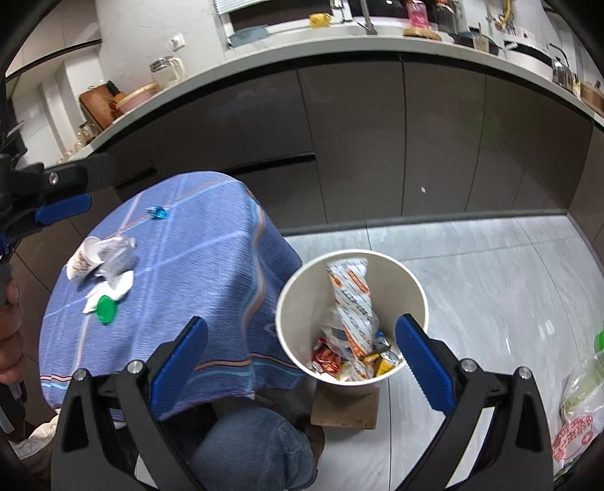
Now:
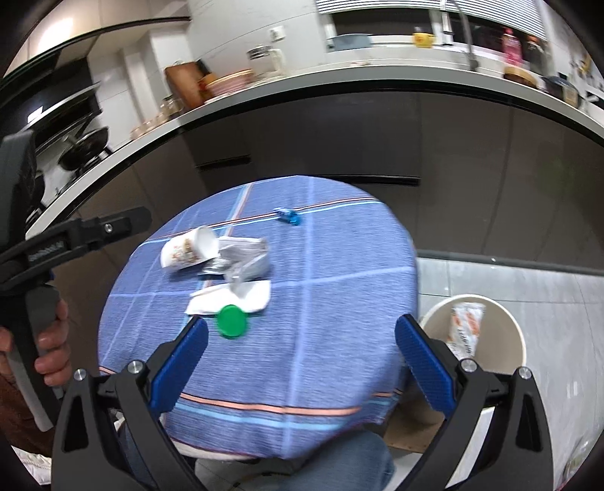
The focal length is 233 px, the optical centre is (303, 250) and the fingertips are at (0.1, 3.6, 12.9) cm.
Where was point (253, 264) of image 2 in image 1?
[115, 259]
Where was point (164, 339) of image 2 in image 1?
[72, 338]
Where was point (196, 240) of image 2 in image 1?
[85, 249]
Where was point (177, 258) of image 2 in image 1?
[76, 269]
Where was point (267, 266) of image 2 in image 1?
[131, 258]
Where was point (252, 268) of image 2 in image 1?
[116, 262]
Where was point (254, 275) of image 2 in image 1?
[122, 268]
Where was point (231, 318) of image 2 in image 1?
[106, 308]
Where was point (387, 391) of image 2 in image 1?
[234, 359]
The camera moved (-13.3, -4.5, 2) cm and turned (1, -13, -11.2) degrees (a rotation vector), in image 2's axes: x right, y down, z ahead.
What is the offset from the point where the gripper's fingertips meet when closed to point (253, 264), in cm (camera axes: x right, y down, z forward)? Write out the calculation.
In image 1: (115, 259)
Lens distortion: too large to triangulate
Estimated depth ≈ 27.4 cm
Right of the camera = (x - centre x) * depth / focal length = (253 - 303) * 27.4 / 233 = -5.9 cm
Down from the camera = (y - centre y) * depth / focal length = (264 - 250) * 27.4 / 233 = 1.6 cm
From the fingertips = (right, down, depth) - fingertips = (-5.9, 1.6, 27.4) - (0.1, 3.6, 12.9) = (-6.0, -2.0, 14.5) cm
Is that point where the fingertips would close? no
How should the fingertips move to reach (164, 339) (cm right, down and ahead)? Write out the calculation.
In image 1: (72, 338)
Lens distortion: large, but it mostly cancels out here
Corrected for the turn = (72, 338) rotated by (-1, 13, 11.2) degrees = (148, 293)
Shift in y = 293 - 339 = -46 px
Pixels from centre = 293 - 250 = 43 px
Depth = (focal length * move down - pixels from centre * move ahead) / shift = (233 * (-4.5) - 43 * 2) / (-46) = (-1048.5 - 86) / (-46) = -1134.5 / (-46) = 24.7 cm
Right of the camera ≈ -18.1 cm
Down from the camera ≈ 11.5 cm
From the fingertips = (right, down, depth) - fingertips = (-18.1, 11.5, 24.7) - (0.1, 3.6, 12.9) = (-18.2, 7.9, 11.8) cm
Is that point where the fingertips would close? no
